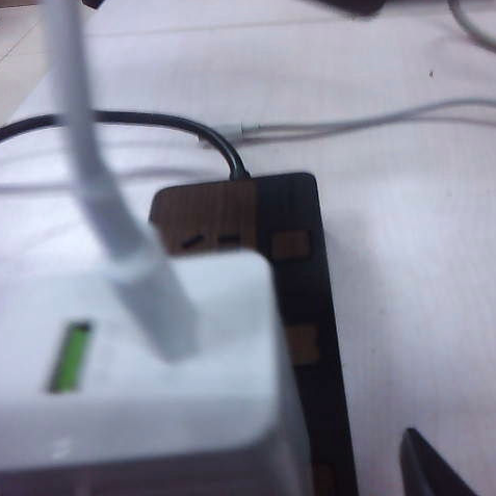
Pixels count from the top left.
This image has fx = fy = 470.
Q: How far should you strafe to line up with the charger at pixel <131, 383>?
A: 0.016 m to the left, approximately.
